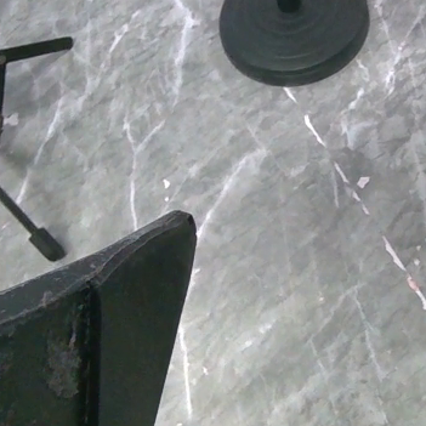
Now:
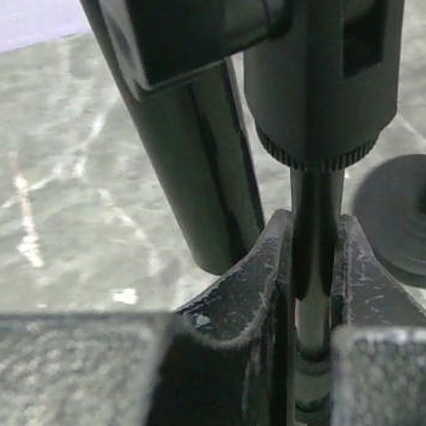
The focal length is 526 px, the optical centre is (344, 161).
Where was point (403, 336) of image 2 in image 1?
on the gripper
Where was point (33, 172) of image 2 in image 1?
out of view
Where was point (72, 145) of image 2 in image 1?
out of view
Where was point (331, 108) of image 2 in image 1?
moved
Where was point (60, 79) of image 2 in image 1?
out of view
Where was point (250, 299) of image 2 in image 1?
on the gripper
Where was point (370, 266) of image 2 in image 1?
on the gripper
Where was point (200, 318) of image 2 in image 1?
on the gripper
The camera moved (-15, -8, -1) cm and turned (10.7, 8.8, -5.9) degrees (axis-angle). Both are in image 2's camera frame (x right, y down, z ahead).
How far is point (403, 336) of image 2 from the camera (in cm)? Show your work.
Match in image 1: it moves with the camera, so can't triangulate
Depth ≈ 3.5 cm
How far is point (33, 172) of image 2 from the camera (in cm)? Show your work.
Match in image 1: out of view, so can't triangulate
Depth ≈ 39.3 cm
